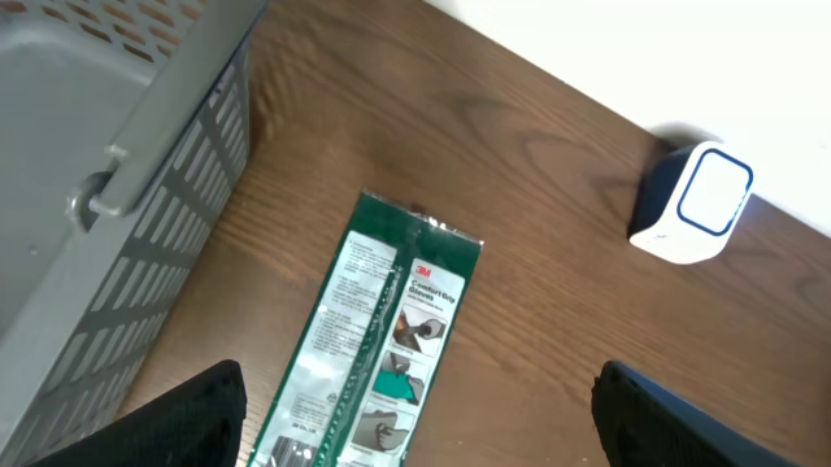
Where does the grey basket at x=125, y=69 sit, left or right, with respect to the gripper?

Left.

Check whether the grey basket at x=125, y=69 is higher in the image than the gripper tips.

Yes.

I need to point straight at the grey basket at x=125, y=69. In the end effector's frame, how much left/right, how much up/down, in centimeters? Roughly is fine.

Left 26 cm, then up 4 cm.

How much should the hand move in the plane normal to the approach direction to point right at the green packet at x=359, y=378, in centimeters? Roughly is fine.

Left 5 cm, then down 22 cm.

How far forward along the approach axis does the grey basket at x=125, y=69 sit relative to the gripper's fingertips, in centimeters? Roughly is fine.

33 cm.

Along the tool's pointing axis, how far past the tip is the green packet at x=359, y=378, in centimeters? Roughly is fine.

23 cm.

